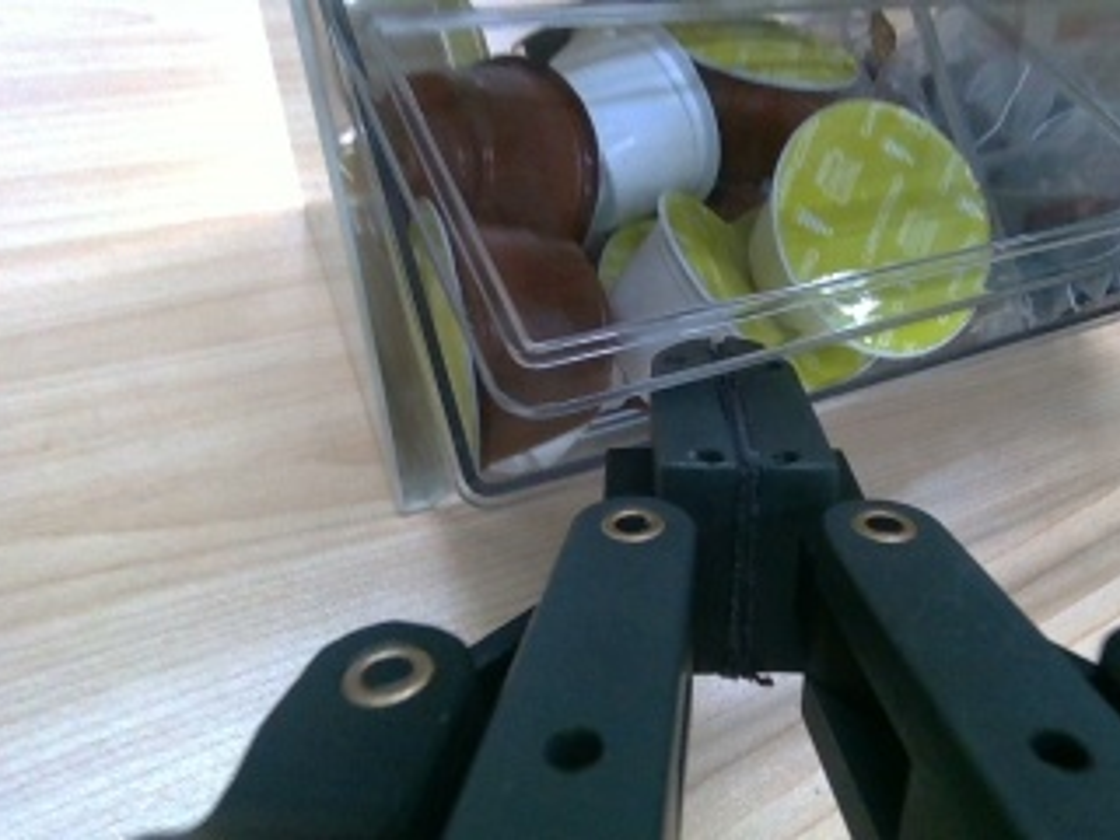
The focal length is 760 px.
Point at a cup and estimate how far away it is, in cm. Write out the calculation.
Location: (624, 68)
Opposite edges: (598, 131), (707, 105)
Apparent span = √((707 - 598)² + (131 - 105)²) = 112 px
Actual span ≈ 2.6 cm
Depth = focal length · actual span / apparent span = 760 · 2.6 / 112 = 17.6 cm
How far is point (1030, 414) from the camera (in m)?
0.261
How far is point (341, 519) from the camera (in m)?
0.191
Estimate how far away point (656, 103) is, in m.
0.168
